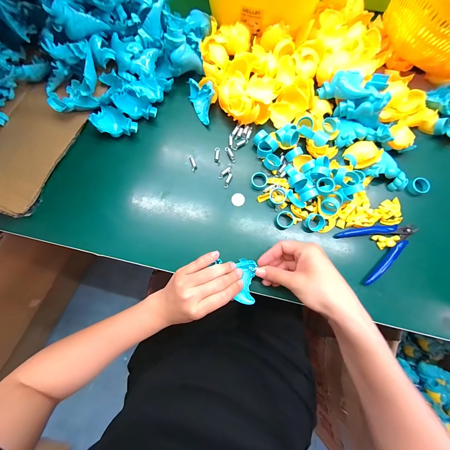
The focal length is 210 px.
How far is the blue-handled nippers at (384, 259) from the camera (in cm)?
31.1
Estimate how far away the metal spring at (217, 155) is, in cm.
34.6
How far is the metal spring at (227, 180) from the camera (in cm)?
33.6
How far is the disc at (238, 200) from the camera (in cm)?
33.2
